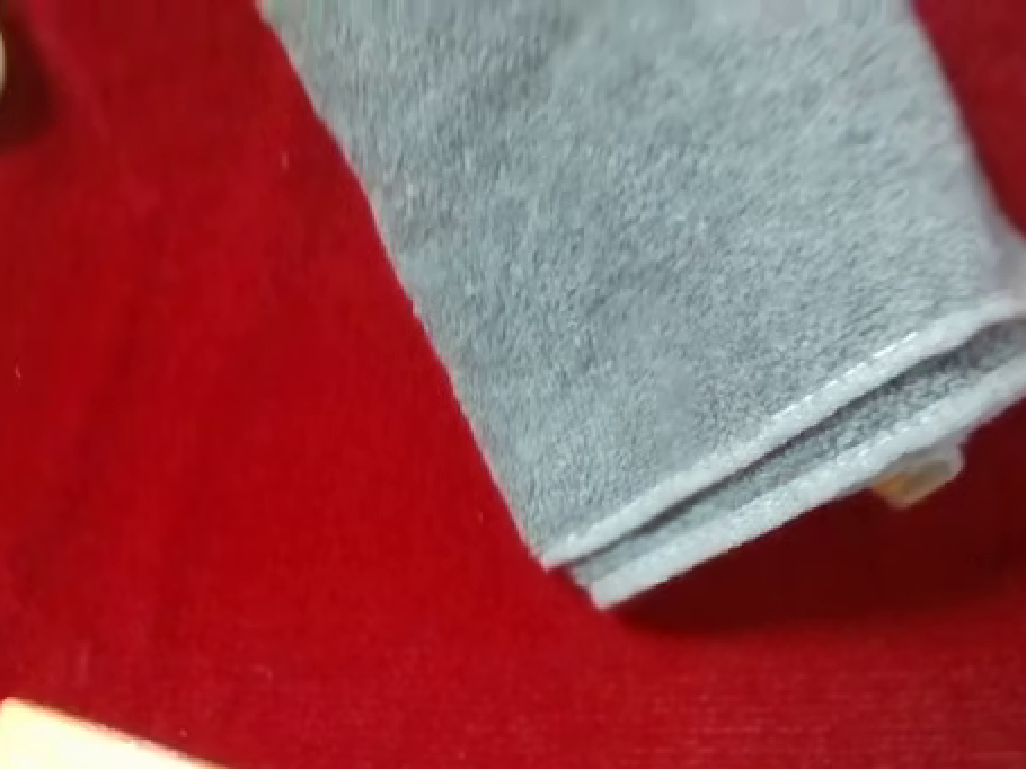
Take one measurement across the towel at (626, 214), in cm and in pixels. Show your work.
Real span ≈ 11.8 cm
Endpoints: (419, 317), (934, 61)
Apparent span = √((934 - 419)² + (317 - 61)²) = 575 px
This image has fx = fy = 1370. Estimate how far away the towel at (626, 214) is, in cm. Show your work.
Distance from the camera = focal length · real span / apparent span = 1370 · 11.8 / 575 = 28.1 cm
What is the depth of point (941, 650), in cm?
31.9
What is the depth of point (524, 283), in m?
0.298
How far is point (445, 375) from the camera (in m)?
0.339
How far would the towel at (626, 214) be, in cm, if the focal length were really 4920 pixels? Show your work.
Distance from the camera = focal length · real span / apparent span = 4920 · 11.8 / 575 = 101.0 cm
